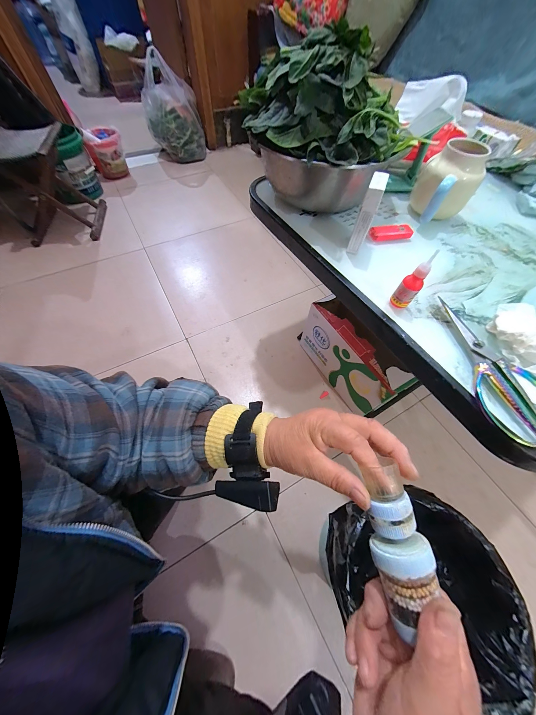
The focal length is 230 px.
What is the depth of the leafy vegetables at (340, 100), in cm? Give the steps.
Endpoints: (238, 103), (372, 39)
True size ≈ 21.9 cm
Apparent size = √((372 - 238)² + (103 - 39)²) = 148 px
Depth = focal length · true size / apparent size = 230 · 21.9 / 148 = 34.0 cm
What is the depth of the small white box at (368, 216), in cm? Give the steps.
Endpoints: (383, 172), (351, 253)
True size ≈ 13.8 cm
Apparent size = √((383 - 351)² + (253 - 172)²) = 87 px
Depth = focal length · true size / apparent size = 230 · 13.8 / 87 = 36.5 cm
